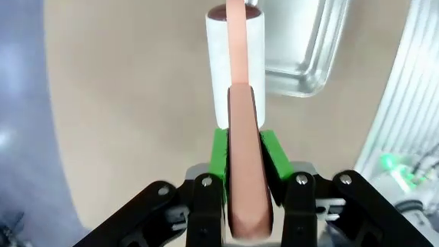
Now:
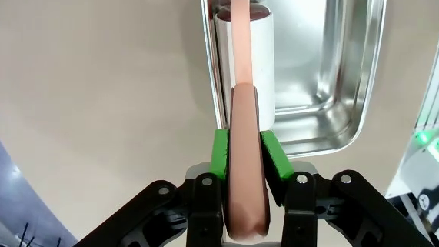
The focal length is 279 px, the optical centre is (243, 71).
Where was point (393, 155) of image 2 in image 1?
[354, 143]
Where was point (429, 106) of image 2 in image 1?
[396, 133]
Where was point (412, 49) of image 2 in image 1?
[373, 52]
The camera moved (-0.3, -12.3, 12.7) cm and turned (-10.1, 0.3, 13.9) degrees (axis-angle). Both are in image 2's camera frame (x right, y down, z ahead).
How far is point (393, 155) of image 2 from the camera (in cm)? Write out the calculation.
In image 1: (354, 143)
Lens distortion: too large to triangulate
Depth ≈ 34.4 cm
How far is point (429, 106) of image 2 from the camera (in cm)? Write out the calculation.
In image 1: (396, 133)
Lens distortion: too large to triangulate
Depth ≈ 49.7 cm
